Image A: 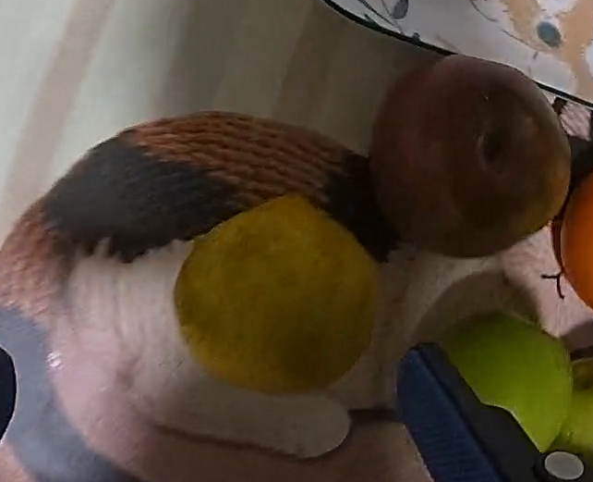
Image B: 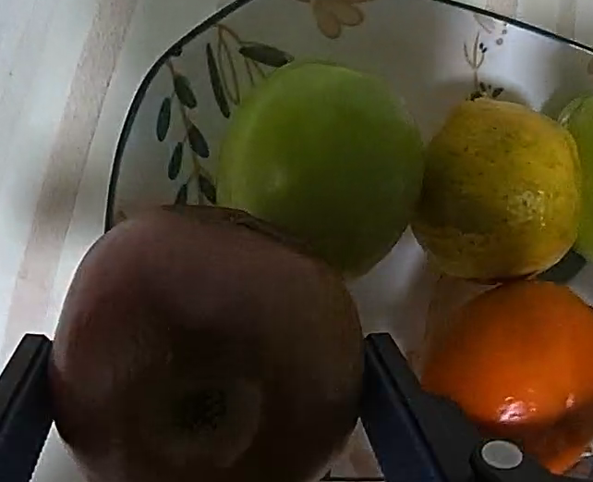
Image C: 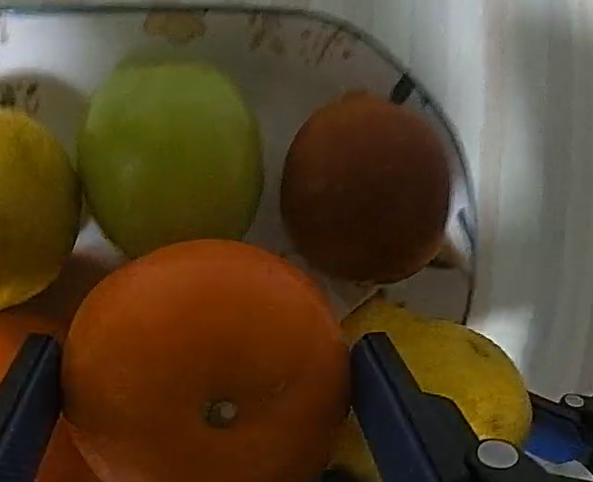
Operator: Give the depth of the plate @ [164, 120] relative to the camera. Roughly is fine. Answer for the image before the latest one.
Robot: It's roughly 16 cm from the lens.
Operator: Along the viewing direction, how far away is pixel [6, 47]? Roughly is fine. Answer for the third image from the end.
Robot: About 17 cm.
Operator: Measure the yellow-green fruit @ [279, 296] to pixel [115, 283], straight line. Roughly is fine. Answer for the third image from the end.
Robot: My estimate is 7 cm.
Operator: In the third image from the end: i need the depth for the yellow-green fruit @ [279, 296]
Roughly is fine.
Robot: Around 14 cm.
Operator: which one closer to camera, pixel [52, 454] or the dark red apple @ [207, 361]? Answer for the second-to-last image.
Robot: The dark red apple @ [207, 361] is closer.
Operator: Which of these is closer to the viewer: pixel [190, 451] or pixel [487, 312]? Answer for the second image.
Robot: That would be pixel [190, 451].
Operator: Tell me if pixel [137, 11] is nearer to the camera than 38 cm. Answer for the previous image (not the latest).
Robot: Yep.
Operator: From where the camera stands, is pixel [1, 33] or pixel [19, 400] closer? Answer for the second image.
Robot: The nearer one is pixel [19, 400].
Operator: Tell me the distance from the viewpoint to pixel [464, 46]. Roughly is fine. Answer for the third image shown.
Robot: Roughly 22 cm from the viewpoint.
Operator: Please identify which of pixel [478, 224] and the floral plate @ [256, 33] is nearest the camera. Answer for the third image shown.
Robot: The floral plate @ [256, 33] is in front.
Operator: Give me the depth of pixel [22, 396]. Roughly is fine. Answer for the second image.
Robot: 9 cm.
